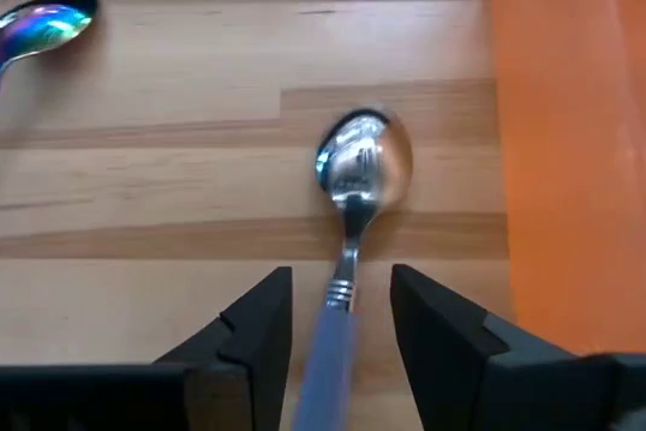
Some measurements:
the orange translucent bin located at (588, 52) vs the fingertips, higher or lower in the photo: higher
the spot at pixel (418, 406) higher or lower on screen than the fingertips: lower
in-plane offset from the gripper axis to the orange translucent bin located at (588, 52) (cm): 10.6 right, then 6.3 up
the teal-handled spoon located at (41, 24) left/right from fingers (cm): 11.5 left
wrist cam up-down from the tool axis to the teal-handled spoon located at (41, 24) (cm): 7.3 up
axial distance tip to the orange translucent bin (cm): 7.7
